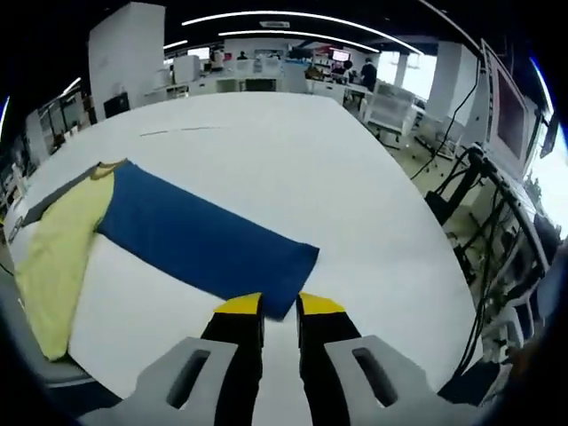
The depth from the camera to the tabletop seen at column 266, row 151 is 35 cm.
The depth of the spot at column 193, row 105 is 67 cm.
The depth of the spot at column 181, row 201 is 23 cm.
